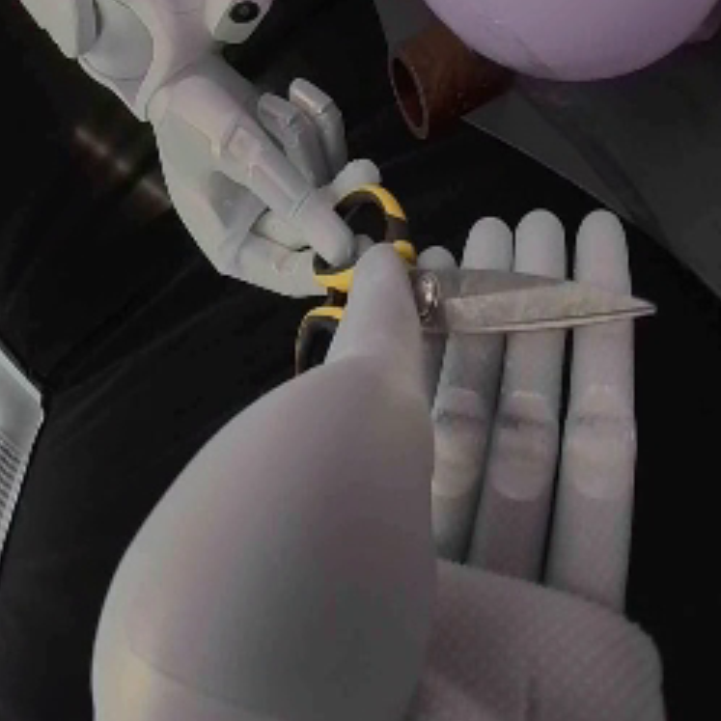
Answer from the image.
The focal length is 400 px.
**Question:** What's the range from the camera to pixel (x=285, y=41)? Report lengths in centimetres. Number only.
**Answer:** 102.0

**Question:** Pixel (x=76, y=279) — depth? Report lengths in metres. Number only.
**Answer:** 1.216

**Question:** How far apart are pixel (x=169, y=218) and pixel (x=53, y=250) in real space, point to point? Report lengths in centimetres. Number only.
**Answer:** 46.6

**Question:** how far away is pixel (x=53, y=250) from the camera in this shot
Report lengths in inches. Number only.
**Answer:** 44.3

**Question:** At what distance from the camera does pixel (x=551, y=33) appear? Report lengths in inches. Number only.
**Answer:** 4.7

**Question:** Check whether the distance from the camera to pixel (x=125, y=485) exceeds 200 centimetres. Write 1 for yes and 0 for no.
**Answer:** 0

